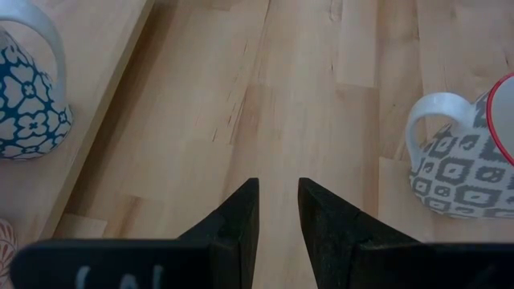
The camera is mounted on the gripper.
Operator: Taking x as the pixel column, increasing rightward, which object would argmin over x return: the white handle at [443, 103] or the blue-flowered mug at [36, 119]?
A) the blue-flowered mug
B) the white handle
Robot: A)
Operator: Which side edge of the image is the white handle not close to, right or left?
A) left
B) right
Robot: A)
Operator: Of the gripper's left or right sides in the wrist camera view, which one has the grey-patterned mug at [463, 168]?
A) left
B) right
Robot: B)
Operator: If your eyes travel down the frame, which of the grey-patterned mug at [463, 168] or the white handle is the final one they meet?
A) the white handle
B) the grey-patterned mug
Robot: B)
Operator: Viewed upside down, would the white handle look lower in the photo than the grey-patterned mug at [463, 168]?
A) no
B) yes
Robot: B)
